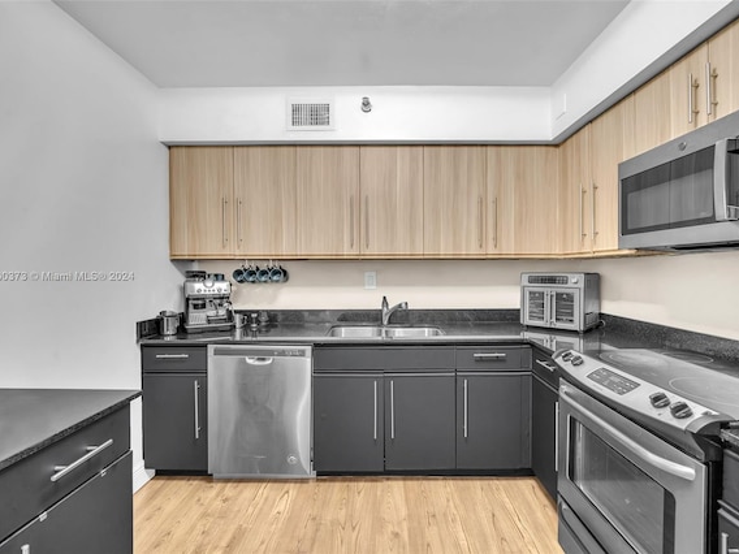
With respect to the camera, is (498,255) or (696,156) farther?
(498,255)

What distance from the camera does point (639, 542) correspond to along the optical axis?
137 cm

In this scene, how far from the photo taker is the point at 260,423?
266 centimetres

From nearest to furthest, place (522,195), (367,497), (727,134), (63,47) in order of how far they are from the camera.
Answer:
(727,134), (63,47), (367,497), (522,195)

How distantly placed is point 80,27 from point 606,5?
2.49 meters

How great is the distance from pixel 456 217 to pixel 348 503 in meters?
1.86

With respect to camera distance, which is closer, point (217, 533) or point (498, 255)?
point (217, 533)

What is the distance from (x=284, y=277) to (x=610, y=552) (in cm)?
247

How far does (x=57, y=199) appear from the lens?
205 centimetres

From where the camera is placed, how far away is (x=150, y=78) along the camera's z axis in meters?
2.83

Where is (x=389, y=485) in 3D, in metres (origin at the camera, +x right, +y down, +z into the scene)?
(0.12, 1.23, 2.62)

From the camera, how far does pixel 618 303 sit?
267cm

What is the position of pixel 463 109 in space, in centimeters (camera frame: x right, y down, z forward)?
(62, -109, 290)

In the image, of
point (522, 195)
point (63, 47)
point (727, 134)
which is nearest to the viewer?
point (727, 134)

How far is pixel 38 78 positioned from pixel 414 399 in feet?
7.87

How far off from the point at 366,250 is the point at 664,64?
6.10ft

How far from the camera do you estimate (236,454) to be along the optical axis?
267 centimetres

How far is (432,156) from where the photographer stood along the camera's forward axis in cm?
299

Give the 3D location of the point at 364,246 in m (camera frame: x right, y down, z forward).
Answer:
(-0.03, -0.21, 3.00)

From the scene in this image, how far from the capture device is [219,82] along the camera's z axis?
2879mm

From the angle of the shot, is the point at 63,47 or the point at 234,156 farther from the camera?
the point at 234,156

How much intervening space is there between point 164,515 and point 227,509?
0.31 m

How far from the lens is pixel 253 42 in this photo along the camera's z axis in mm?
2344
